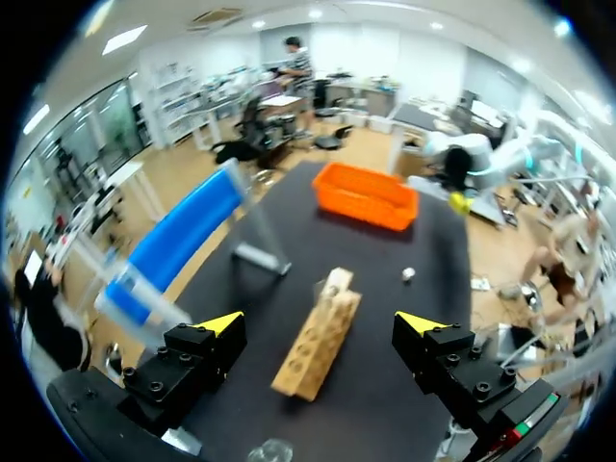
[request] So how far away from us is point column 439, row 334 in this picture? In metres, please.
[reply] 0.066 metres.
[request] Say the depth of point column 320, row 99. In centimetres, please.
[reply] 323.0 centimetres.
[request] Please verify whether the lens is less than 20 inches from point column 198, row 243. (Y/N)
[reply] Y.
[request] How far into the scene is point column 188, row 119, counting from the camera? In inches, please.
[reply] 122.9 inches.
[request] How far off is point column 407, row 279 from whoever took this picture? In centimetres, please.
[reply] 45.2 centimetres.
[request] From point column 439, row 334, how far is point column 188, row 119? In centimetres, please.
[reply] 492.1 centimetres.
